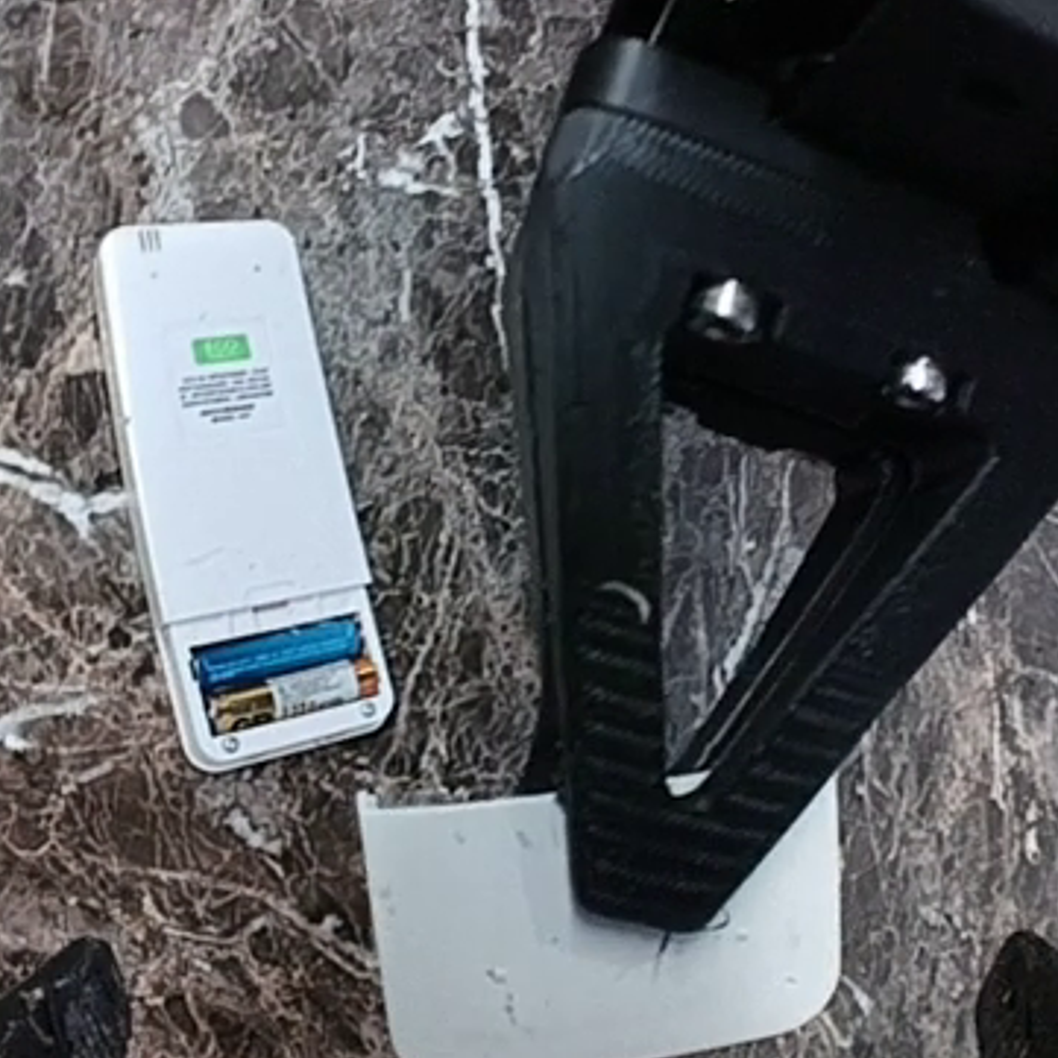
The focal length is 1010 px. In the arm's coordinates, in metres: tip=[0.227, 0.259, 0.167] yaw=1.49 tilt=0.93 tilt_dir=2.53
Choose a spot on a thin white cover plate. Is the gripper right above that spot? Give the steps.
Thin white cover plate: at (520, 983)
Where the gripper would land: (506, 994)
Gap right in the image ≈ 0.001 m
Gap up in the image ≈ 0.001 m
Image right, in the arm's axes = (cos(yaw), sin(yaw)) = (cos(1.49), sin(1.49)) = (0.081, 0.997)
Image up, in the arm's axes = (-sin(yaw), cos(yaw)) = (-0.997, 0.081)
Move = gap right · image right + gap up · image up = 0.001 · (0.081, 0.997) + 0.001 · (-0.997, 0.081) = (-0.001, 0.001) m
Goal = tip + move = (0.227, 0.259) + (-0.001, 0.001) = (0.226, 0.260) m
Length of the move = √((-0.001)² + 0.001²) = 0.001 m
Lined up (within 0.02 m)? 0.001 < 0.02, so yes
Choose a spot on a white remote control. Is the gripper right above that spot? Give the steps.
White remote control: at (235, 479)
Where the gripper would land: (506, 994)
Gap right in the image ≈ 0.001 m
Gap up in the image ≈ 0.098 m
Image right, in the arm's axes = (cos(yaw), sin(yaw)) = (cos(1.49), sin(1.49)) = (0.081, 0.997)
Image up, in the arm's axes = (-sin(yaw), cos(yaw)) = (-0.997, 0.081)
Move = gap right · image right + gap up · image up = 0.001 · (0.081, 0.997) + 0.098 · (-0.997, 0.081) = (-0.098, 0.009) m
Goal = tip + move = (0.227, 0.259) + (-0.098, 0.009) = (0.129, 0.268) m
Length of the move = √((-0.098)² + 0.009²) = 0.098 m
Lined up (within 0.02 m)? 0.098 ≥ 0.02, so no
